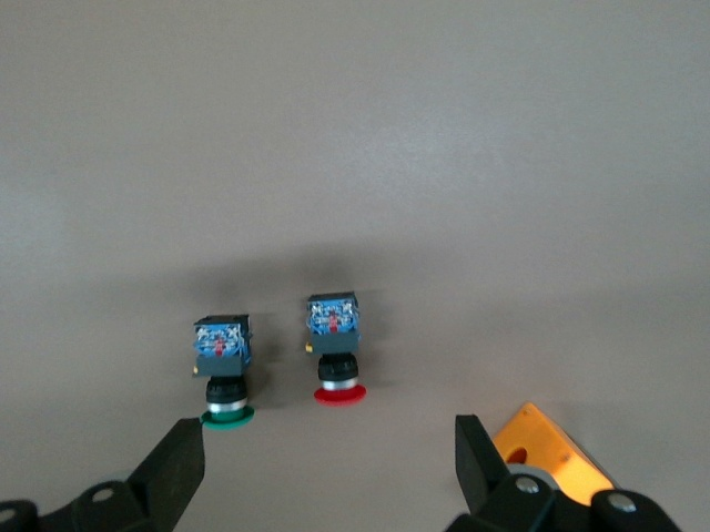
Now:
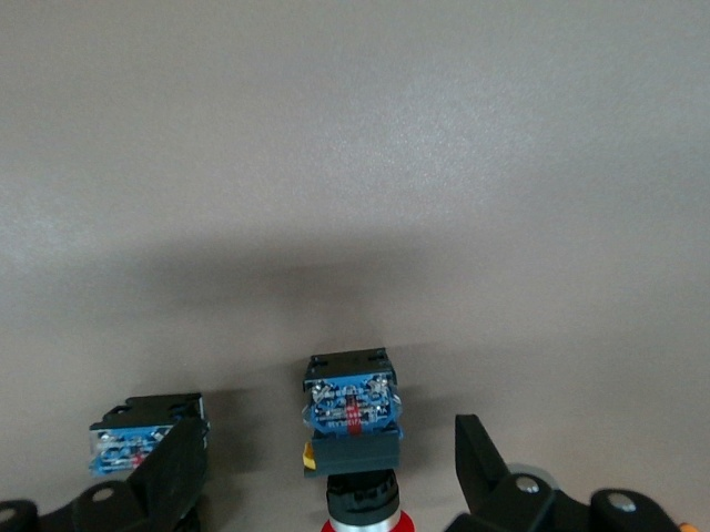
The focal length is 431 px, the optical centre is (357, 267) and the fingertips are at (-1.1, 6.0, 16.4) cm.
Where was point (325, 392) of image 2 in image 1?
[318, 309]
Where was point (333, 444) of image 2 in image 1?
[322, 338]
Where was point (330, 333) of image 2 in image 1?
[323, 283]
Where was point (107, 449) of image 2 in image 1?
[201, 336]
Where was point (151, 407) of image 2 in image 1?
[223, 317]
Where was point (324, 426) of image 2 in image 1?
[317, 327]
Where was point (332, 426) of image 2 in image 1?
[321, 327]
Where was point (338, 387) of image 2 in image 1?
[325, 306]
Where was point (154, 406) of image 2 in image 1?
[224, 317]
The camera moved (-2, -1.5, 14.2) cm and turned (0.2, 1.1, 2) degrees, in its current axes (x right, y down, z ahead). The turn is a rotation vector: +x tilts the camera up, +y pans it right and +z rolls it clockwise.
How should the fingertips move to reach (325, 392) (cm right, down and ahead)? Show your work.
Same point in image 1: (318, 309)
Lens distortion: small
With the camera's turn undone = (318, 309) rotated by (-0.2, -1.1, -2) degrees = (311, 312)
Parallax in y = 312 - 392 = -80 px
Pixels from centre = 312 - 267 = 45 px
Depth = (focal length × move down - pixels from centre × move ahead) / parallax = (431 × (-1.5) - 45 × 14.2) / (-80) = (-646.5 - 639) / (-80) = -1285.5 / (-80) = 16.1 cm
Right of the camera = (x - centre x) × depth / focal length = (325 - 357) × 16.1 / 431 = -1.2 cm
Down from the camera = (y - centre y) × depth / focal length = (392 - 267) × 16.1 / 431 = 4.7 cm
From the fingertips = (right, down, depth) - fingertips = (-1.2, 4.7, 16.1) - (-1.1, 6.0, 16.4) = (-0.1, -1.3, -0.3) cm
Between the fingers? maybe
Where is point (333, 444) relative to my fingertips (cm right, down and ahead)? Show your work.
Same point in image 1: (322, 338)
Lens distortion: small
With the camera's turn undone = (322, 338) rotated by (-0.2, -1.1, -2) degrees = (316, 341)
Parallax in y = 341 - 444 = -103 px
Pixels from centre = 341 - 267 = 74 px
Depth = (focal length × move down - pixels from centre × move ahead) / parallax = (431 × (-1.5) - 74 × 14.2) / (-103) = (-646.5 - 1050.8) / (-103) = -1697.3 / (-103) = 16.5 cm
Right of the camera = (x - centre x) × depth / focal length = (333 - 357) × 16.5 / 431 = -0.9 cm
Down from the camera = (y - centre y) × depth / focal length = (444 - 267) × 16.5 / 431 = 6.8 cm
From the fingertips = (right, down, depth) - fingertips = (-0.9, 6.8, 16.5) - (-1.1, 6.0, 16.4) = (0.2, 0.8, 0.1) cm
Between the fingers? yes
